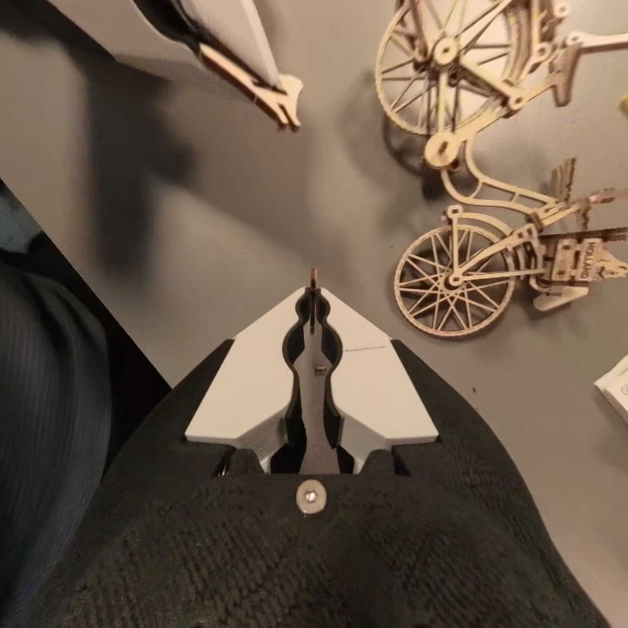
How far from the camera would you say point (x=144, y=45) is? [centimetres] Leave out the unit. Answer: 9.1
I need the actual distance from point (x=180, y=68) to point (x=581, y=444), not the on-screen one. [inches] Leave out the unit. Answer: 11.5
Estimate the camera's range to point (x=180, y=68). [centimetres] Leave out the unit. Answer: 9.4
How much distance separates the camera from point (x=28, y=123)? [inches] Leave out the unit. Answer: 6.5
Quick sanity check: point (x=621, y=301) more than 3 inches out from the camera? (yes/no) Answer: yes
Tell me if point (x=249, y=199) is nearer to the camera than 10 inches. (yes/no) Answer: yes
